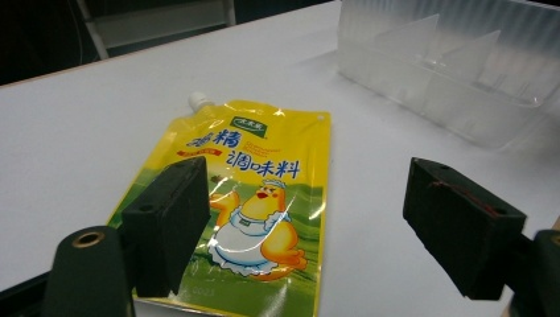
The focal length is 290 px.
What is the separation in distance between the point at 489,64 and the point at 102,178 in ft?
1.44

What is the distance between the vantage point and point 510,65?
32.8 cm

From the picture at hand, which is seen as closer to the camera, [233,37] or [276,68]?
[276,68]

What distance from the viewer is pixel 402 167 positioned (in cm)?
25.4

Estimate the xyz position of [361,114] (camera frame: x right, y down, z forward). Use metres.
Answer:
(0.088, -0.049, 0.313)

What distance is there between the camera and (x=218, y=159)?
0.748 ft

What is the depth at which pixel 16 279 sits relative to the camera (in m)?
0.18

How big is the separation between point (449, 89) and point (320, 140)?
132 millimetres

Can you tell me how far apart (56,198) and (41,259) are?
0.180 feet

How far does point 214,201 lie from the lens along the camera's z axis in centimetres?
20.1

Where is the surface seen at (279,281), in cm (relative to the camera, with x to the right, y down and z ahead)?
(-0.1, 7.2, 16.8)

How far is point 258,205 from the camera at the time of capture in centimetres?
20.2

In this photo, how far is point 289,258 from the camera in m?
0.18

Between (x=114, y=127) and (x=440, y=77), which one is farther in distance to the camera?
(x=114, y=127)

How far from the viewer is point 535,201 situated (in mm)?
227

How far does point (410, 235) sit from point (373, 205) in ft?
0.11

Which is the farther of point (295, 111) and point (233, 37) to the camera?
point (233, 37)
